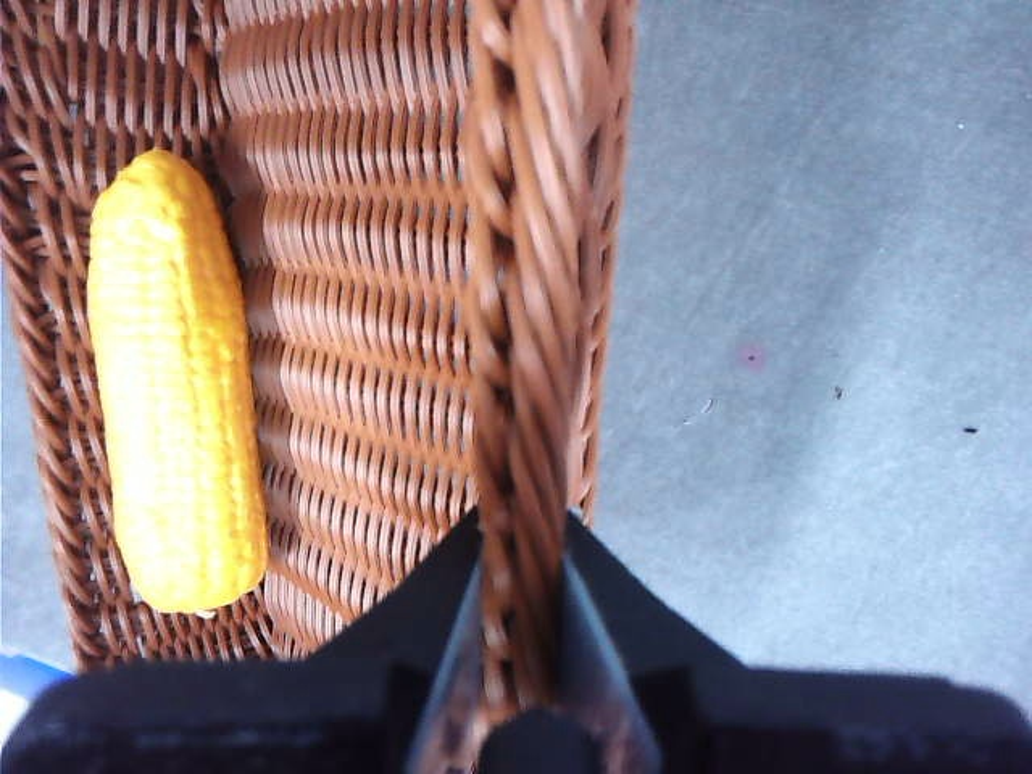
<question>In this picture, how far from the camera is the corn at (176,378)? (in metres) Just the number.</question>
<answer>0.212</answer>
